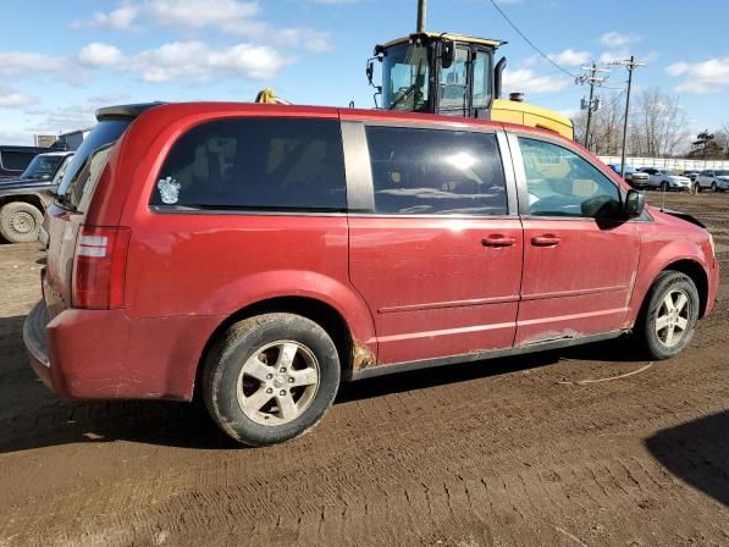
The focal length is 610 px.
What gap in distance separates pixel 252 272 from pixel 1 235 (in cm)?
1070

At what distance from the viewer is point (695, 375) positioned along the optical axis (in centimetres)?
472

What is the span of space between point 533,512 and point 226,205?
7.23ft

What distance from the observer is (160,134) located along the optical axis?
324 cm

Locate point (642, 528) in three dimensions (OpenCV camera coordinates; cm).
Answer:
(128, 117, 279)

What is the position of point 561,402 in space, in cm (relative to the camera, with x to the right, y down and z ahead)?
(137, 90, 422)

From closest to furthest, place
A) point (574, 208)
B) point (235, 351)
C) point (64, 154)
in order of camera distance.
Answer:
point (235, 351), point (574, 208), point (64, 154)

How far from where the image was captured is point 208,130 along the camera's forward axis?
3.34 m

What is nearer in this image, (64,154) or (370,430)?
(370,430)

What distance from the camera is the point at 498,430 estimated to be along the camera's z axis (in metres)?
3.78

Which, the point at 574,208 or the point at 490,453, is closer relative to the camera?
the point at 490,453

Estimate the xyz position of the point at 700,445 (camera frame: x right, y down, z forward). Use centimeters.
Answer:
(199, 101, 357)

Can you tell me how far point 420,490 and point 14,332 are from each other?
466 cm

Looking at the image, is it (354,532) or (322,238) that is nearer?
(354,532)

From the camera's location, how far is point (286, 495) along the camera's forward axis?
3076 millimetres

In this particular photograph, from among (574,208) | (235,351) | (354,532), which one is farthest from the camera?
(574,208)

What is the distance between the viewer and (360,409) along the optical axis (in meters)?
4.13

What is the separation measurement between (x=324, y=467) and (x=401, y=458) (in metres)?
0.44

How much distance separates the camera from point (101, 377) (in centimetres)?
316

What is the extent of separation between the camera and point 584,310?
4.54 meters

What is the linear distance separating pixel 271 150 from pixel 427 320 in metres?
1.43

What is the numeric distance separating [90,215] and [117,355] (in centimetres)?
72

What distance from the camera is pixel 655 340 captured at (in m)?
5.00
